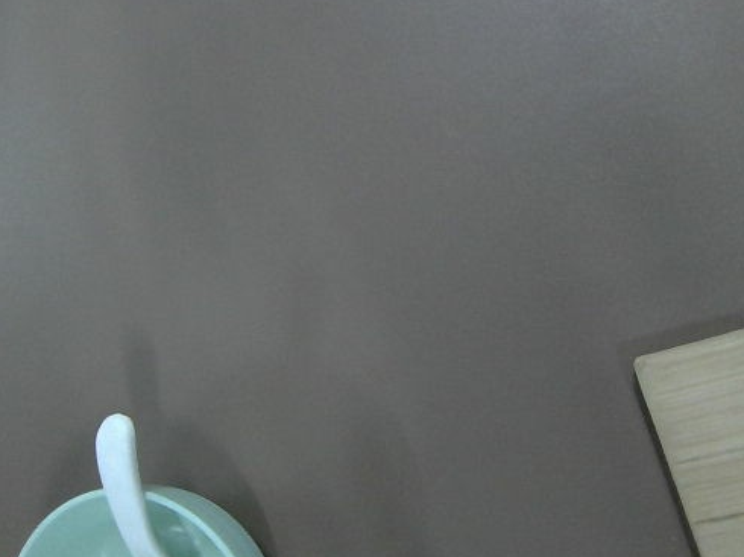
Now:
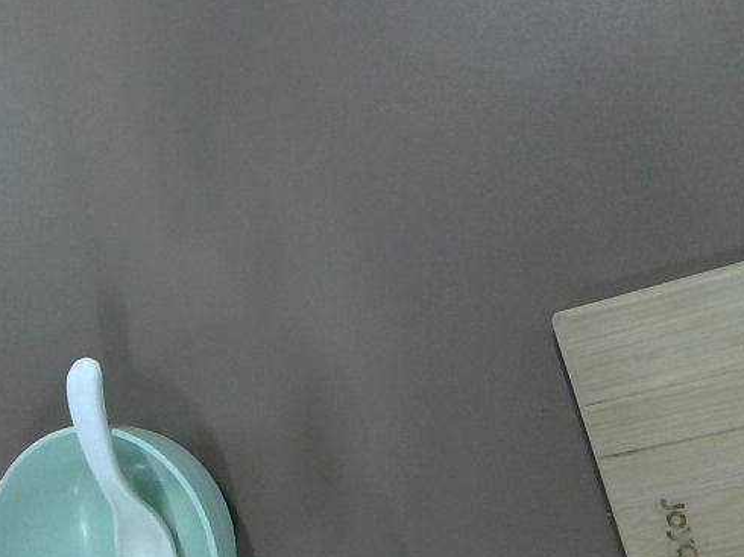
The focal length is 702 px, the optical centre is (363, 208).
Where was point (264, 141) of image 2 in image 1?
[304, 170]
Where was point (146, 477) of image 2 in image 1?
[181, 541]
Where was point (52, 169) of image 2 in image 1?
[73, 201]
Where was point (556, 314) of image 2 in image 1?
[638, 360]
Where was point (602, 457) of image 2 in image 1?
[697, 522]
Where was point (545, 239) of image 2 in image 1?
[621, 275]
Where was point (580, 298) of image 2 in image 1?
[663, 341]
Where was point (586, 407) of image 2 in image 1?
[678, 465]
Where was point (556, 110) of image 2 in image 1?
[629, 133]
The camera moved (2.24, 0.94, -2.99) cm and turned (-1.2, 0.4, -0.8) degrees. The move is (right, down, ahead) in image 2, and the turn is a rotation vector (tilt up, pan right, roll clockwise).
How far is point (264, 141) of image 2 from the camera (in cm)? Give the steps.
Match in image 1: (304, 170)
Lens distortion: small
Corrected for the turn = (304, 170) rotated by (1.2, -0.4, 0.8) degrees = (300, 154)
Parallax in x = 300 - 264 = 36 px
Pixels from centre = 300 - 363 = -63 px
Depth = (focal length * move right - pixels from centre * move ahead) / parallax = (702 * 2.24 - (-63) * (-2.99)) / 36 = (1572.48 - 188.37) / 36 = 1384.11 / 36 = 38.4 cm
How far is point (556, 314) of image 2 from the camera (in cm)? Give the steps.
Match in image 1: (638, 360)
Lens distortion: small
Corrected for the turn = (638, 360) rotated by (1.2, -0.4, 0.8) degrees = (629, 348)
Parallax in x = 629 - 556 = 73 px
Pixels from centre = 629 - 363 = 266 px
Depth = (focal length * move right - pixels from centre * move ahead) / parallax = (702 * 2.24 - 266 * (-2.99)) / 73 = (1572.48 - (-795.34)) / 73 = 2367.82 / 73 = 32.4 cm
